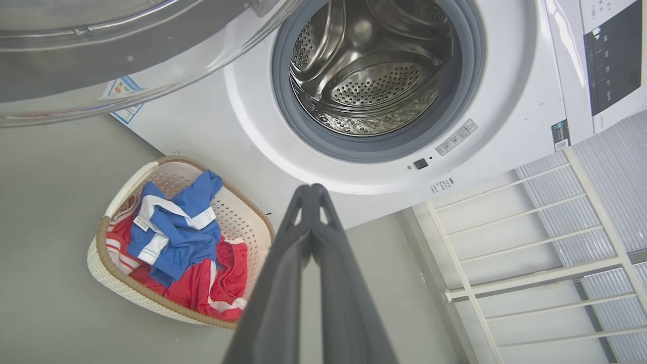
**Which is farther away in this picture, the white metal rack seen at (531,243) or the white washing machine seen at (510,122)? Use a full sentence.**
Of the white metal rack seen at (531,243) and the white washing machine seen at (510,122), the one farther from the camera is the white metal rack.

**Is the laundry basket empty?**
No, there are clothes in it.

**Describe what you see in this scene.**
A white front-loading washing machine stands with its round door open and its metal drum showing. On the grey floor beside it is a light-coloured basket with a tan rim, holding blue, red and white clothes. A white metal rack is on the other side, and the dark gripper reaches in from the bottom of the view.

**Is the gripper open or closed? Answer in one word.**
Closed

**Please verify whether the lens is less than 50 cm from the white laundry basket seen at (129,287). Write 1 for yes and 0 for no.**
1

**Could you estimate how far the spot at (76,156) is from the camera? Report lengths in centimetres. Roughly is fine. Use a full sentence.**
The distance between the lens and the spot at (76,156) is 45 cm.

